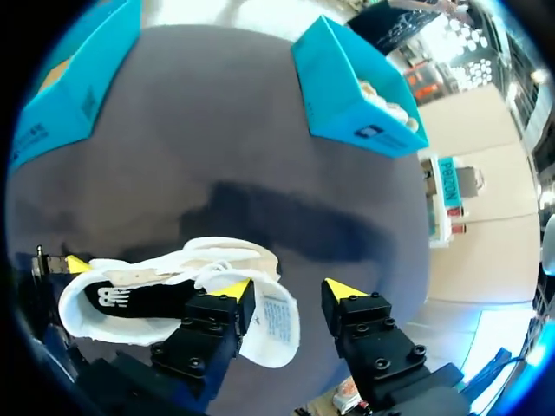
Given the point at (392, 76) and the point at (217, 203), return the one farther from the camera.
The point at (392, 76)
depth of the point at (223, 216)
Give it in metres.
~0.244 m
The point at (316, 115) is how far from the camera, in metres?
~0.312 m
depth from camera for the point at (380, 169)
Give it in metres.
~0.459 m
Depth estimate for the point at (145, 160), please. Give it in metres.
~0.188 m
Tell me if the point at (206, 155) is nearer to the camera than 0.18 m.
No
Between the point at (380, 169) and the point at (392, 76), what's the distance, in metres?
~0.373 m
